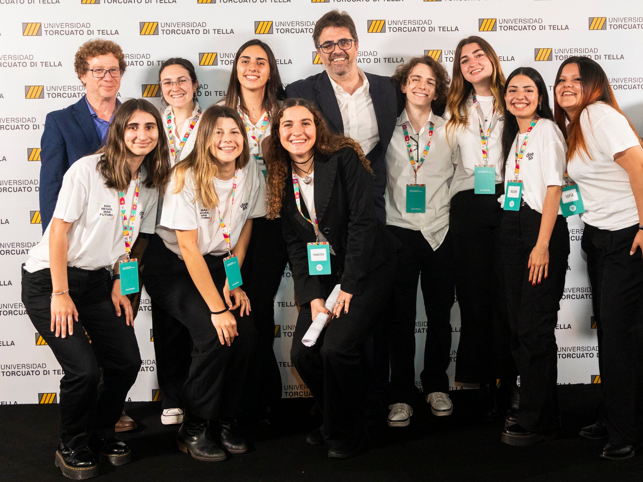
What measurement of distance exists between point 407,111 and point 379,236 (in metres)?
0.87

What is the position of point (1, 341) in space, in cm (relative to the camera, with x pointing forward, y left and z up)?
(369, 210, -66)

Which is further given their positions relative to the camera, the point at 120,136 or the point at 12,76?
the point at 12,76

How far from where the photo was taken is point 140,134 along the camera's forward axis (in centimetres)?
261

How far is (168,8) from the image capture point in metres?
3.50

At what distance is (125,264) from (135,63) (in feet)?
4.97

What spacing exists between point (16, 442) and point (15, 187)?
1581 millimetres

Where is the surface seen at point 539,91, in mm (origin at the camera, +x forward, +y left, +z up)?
(2724, -1088, 743)

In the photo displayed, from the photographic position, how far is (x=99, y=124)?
3.11 m

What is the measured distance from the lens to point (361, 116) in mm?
3159

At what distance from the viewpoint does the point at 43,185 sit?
9.85 feet

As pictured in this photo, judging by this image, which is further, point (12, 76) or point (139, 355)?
point (12, 76)

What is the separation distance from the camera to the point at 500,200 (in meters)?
2.88

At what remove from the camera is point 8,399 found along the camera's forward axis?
145 inches

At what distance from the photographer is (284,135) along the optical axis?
2.65 m

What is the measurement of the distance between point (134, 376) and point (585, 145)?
2427 millimetres

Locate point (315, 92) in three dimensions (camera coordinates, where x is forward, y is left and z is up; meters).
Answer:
(3.16, 0.03, 0.85)

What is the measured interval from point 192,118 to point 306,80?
2.28ft

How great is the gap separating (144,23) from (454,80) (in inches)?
77.3

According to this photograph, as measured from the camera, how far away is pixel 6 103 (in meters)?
3.55

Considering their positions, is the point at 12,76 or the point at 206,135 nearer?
the point at 206,135
